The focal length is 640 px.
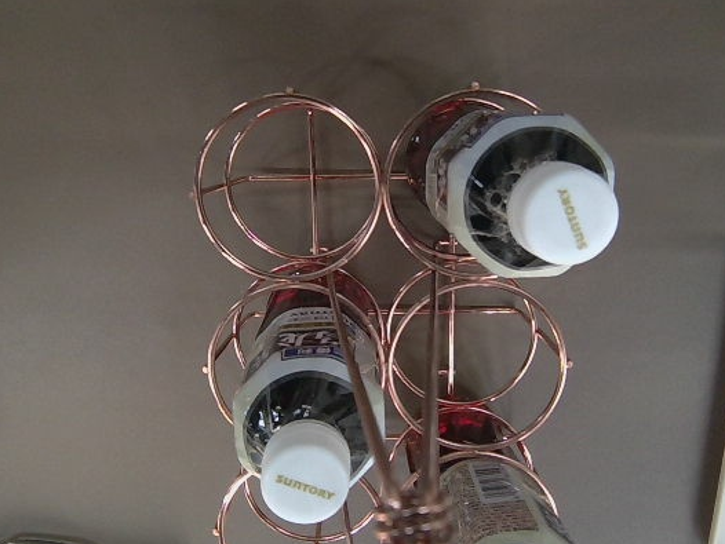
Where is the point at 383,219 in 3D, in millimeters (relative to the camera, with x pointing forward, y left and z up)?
(411, -14, 34)

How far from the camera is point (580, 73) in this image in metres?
0.382

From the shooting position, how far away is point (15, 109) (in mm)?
420

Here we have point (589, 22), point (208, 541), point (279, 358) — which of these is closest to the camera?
point (279, 358)

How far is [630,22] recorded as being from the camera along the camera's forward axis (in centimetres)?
37.4

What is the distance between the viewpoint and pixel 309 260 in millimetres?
404

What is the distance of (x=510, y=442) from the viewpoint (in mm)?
397

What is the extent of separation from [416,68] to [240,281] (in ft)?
0.584

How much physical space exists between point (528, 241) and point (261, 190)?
9.88 inches

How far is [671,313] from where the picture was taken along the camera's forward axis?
0.406m

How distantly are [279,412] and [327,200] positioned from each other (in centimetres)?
19.8

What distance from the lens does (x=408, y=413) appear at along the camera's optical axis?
435 millimetres

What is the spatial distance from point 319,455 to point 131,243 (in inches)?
10.64

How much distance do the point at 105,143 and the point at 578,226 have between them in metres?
0.331

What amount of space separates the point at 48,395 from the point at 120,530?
115mm

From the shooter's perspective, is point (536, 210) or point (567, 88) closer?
point (536, 210)

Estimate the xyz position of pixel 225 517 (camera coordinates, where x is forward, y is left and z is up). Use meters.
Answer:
(0.465, 0.099, -0.178)

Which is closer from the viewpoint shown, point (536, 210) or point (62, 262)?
point (536, 210)

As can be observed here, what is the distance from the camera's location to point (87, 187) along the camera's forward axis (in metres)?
0.426

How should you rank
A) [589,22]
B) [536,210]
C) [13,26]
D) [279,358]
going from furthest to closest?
[13,26], [589,22], [279,358], [536,210]

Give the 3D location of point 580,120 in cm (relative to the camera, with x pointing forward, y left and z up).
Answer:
(38.7, -13.2, 9.2)

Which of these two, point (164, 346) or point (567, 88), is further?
point (164, 346)

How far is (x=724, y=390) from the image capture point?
0.413 metres
